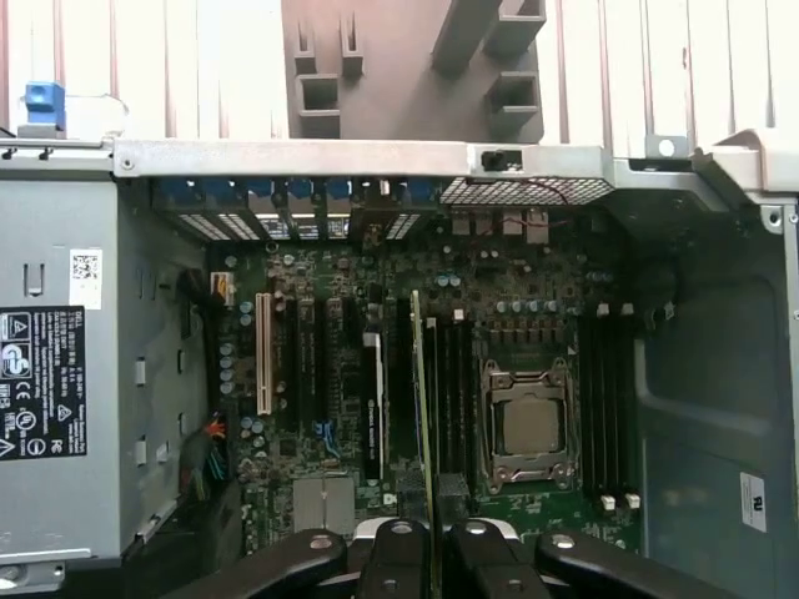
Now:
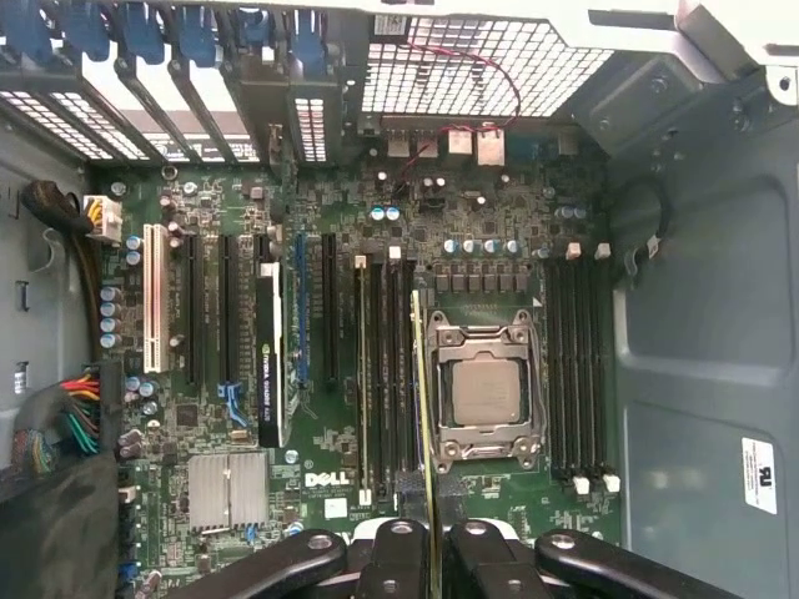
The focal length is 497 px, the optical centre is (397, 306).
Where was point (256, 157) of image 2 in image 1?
[344, 235]
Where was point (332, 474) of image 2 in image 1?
hidden
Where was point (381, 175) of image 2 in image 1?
[446, 249]
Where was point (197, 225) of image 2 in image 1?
[295, 290]
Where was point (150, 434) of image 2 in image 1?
[258, 463]
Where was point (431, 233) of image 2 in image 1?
[484, 295]
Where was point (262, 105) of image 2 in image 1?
[373, 217]
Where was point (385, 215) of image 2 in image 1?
[449, 282]
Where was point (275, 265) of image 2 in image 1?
[376, 335]
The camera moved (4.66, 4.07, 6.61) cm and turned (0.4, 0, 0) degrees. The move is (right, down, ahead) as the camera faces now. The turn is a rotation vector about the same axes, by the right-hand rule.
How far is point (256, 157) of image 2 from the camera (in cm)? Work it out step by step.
Match in image 1: (344, 235)
Lens distortion: small
Without the rotation = (344, 235) rotated by (-0.4, 0, 0) degrees = (344, 239)
Parallax in x = 344 - 256 = 88 px
Pixels from centre = 344 - 397 = -53 px
Depth = (focal length · move right - pixels from centre · move ahead) / parallax = (497 · 4.66 - (-53) · 6.61) / 88 = (2316.02 - (-350.33)) / 88 = 2666.35 / 88 = 30.3 cm
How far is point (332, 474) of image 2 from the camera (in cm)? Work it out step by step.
Match in image 1: hidden, so can't triangulate
Depth by eye ≈ 30.4 cm
